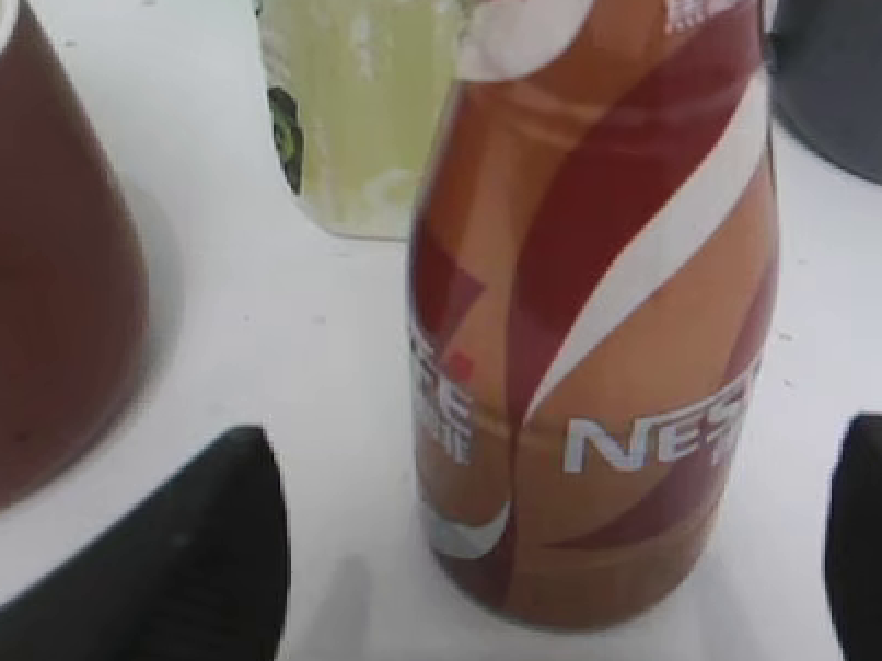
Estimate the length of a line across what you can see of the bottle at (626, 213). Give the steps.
Physical size ≈ 4.9 cm
Opposite edges: (421, 201), (774, 223)
Apparent size = sqrt((774 - 421)^2 + (223 - 201)^2) = 354 px
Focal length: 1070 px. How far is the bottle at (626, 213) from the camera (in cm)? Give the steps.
Depth = focal length * physical size / apparent size = 1070 * 4.9 / 354 = 14.8 cm
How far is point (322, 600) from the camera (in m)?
0.191
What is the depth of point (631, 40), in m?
0.118
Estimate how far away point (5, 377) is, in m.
0.180
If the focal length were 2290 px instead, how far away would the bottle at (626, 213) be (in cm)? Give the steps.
Depth = focal length * physical size / apparent size = 2290 * 4.9 / 354 = 31.7 cm
